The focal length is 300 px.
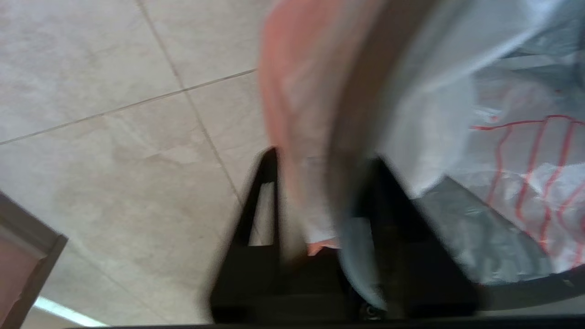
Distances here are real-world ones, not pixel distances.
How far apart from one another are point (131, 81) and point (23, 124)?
0.154 m

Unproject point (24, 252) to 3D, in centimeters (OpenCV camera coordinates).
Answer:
(-39.4, 12.3, 43.1)

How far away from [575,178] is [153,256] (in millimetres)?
591

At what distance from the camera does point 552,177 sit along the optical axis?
187 mm

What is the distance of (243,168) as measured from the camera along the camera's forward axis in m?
0.441

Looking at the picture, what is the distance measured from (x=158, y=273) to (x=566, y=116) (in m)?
0.642

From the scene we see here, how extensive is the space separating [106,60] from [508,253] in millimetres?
405

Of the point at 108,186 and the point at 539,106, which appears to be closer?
the point at 539,106

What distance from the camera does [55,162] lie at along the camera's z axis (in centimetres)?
39.9

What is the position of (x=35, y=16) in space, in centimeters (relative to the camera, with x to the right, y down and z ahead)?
(-25.2, -15.0, 28.9)

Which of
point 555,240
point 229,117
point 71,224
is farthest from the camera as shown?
point 71,224

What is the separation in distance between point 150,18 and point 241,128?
15.9 cm

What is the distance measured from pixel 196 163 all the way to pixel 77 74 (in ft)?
0.567

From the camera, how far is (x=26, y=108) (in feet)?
1.138

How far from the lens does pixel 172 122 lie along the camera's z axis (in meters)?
0.378

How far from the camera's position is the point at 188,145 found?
0.405 meters

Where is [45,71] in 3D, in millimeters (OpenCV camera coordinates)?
(-271, -107, 322)

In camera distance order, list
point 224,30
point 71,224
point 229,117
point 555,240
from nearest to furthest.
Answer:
point 555,240, point 224,30, point 229,117, point 71,224

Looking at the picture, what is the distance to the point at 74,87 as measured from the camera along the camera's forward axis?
33.6 cm

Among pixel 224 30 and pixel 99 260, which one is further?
pixel 99 260

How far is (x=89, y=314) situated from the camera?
0.649 metres

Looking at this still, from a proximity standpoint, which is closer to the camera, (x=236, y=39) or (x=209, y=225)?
(x=236, y=39)

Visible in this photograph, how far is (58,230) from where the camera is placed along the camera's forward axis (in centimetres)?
48.2
